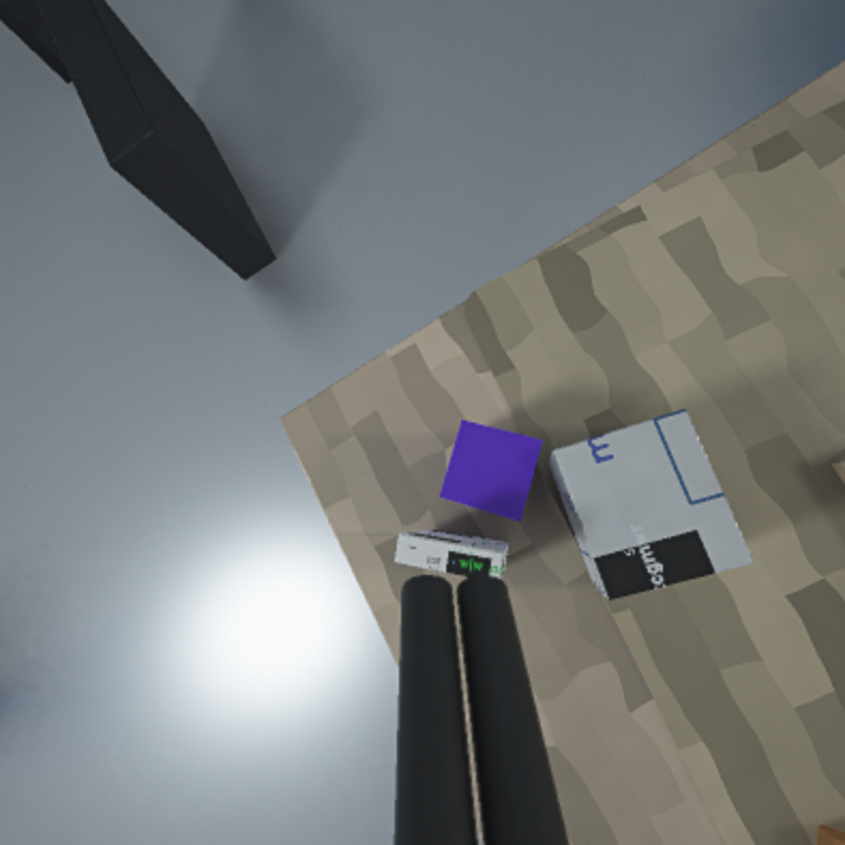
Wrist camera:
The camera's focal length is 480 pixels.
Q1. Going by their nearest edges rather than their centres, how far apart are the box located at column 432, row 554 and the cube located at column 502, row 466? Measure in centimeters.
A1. About 1.4cm

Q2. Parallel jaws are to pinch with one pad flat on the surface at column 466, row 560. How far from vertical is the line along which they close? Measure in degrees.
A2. About 0 deg

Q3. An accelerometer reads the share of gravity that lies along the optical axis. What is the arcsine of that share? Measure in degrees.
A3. About 74 deg

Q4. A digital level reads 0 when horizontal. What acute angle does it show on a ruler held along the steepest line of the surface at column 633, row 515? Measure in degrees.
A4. About 0 deg

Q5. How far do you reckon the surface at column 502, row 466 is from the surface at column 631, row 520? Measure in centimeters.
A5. About 6.2cm

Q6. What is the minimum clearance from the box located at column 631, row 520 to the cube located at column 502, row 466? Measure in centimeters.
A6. About 0.6cm

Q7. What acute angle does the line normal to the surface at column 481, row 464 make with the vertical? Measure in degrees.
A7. About 0 deg

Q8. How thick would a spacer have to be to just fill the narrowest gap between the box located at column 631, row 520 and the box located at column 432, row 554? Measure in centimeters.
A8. About 3.6cm

